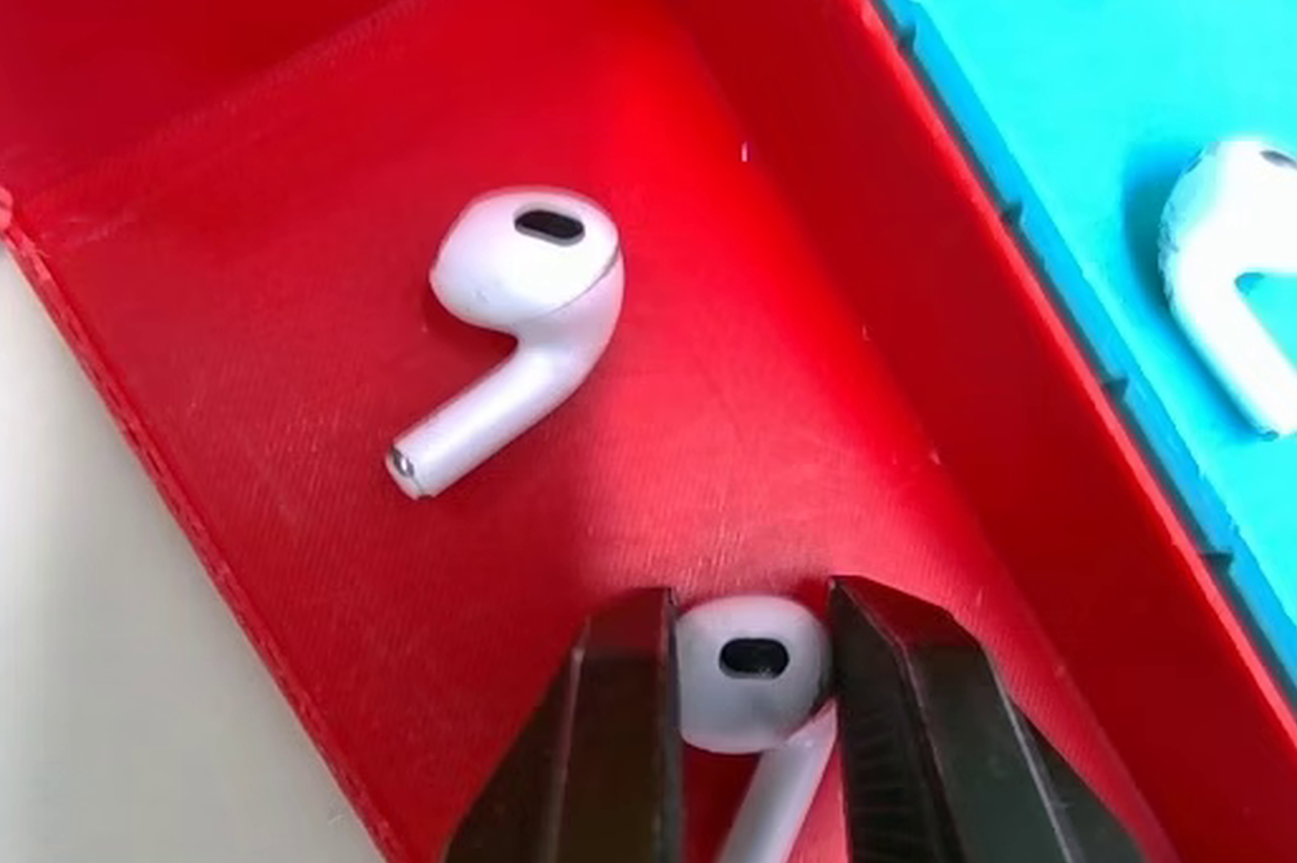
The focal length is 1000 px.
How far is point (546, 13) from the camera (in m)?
0.114
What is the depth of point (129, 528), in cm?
10.5
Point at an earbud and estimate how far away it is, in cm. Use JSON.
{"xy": [1250, 210], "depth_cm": 11.9}
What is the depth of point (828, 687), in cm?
9.5
